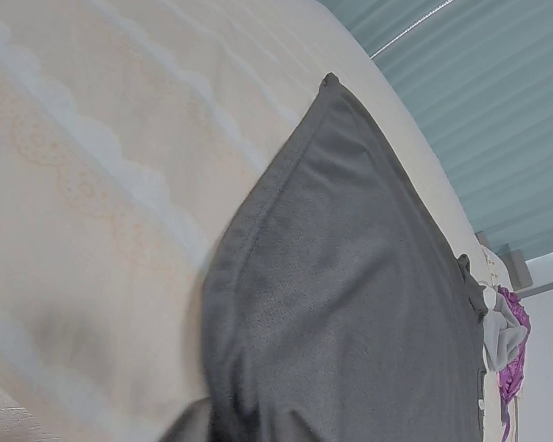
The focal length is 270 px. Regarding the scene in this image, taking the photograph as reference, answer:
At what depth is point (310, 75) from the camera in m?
0.324

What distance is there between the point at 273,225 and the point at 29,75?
0.462 ft

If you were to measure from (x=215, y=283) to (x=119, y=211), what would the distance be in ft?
0.157

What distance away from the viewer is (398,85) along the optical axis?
1.438 metres

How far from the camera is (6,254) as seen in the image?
6.0cm

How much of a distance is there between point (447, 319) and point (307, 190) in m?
0.297

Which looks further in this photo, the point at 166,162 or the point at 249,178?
the point at 249,178

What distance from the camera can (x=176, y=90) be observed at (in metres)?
0.142

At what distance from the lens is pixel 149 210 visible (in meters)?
0.102

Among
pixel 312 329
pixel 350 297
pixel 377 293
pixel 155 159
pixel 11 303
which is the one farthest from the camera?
pixel 377 293

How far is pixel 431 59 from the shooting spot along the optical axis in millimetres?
1286

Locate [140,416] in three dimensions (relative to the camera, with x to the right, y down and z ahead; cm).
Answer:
(-4.8, 6.9, 7.2)

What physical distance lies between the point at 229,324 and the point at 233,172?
82mm

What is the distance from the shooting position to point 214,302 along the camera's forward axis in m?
0.102

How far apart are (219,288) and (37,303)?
2.71 inches

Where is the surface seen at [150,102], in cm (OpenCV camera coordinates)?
(-6.2, -6.2, 12.5)

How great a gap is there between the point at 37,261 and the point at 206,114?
118 millimetres

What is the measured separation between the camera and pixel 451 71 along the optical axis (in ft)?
4.184

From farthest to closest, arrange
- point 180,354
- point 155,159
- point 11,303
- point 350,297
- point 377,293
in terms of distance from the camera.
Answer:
1. point 377,293
2. point 350,297
3. point 155,159
4. point 180,354
5. point 11,303

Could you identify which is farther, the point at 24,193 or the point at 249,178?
the point at 249,178

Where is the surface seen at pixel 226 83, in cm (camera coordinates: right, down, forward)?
(-3.3, -9.8, 18.1)

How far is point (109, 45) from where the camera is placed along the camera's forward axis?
12.2 cm
